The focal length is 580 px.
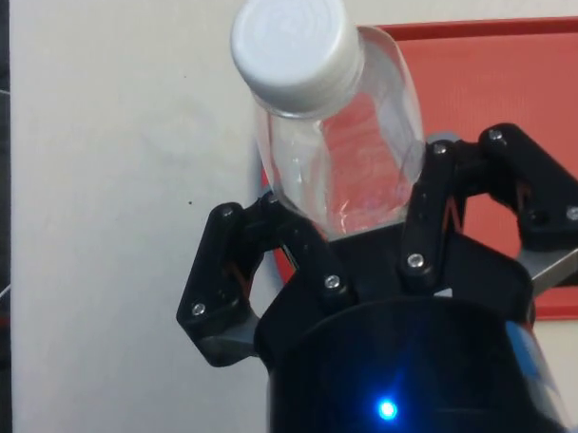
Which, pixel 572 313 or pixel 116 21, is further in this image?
pixel 116 21

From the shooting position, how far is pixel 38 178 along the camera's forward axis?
53.3 centimetres

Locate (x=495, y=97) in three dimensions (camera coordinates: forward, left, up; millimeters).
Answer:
(515, -182, 105)

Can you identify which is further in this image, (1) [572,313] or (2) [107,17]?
(2) [107,17]

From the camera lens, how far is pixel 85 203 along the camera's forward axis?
53.0 centimetres

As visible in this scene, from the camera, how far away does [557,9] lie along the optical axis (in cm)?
51.7

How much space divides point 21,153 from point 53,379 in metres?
0.208

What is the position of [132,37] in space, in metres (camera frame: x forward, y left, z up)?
(0.535, 0.143, 0.164)

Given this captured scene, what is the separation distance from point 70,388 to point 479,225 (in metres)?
0.393

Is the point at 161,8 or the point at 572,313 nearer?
the point at 572,313

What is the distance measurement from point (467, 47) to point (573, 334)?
0.879 feet

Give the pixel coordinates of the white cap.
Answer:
(298, 49)

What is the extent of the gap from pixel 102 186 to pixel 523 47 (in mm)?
396

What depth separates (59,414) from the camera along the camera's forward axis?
20.51 inches

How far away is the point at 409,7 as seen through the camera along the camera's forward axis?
1.720ft

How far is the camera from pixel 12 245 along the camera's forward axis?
20.94 inches

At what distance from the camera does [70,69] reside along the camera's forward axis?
537 millimetres

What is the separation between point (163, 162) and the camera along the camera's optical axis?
1.731 ft
